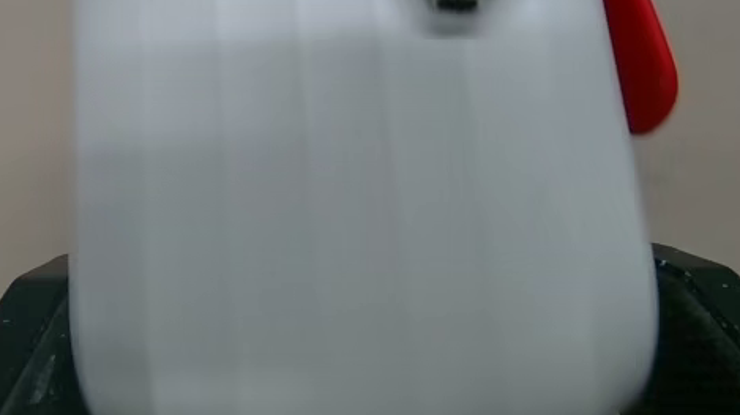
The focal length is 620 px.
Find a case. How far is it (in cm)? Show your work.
Position in the image: (365, 232)
Edge pixels: (75, 175), (634, 173)
Apparent size = √((634 − 75)² + (175 − 173)²) = 559 px
Physical size ≈ 6.1 cm
Distance from the camera = focal length × physical size / apparent size = 620 × 6.1 / 559 = 6.8 cm
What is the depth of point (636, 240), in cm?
6.6
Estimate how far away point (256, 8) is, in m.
0.068
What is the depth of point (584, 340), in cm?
6.1
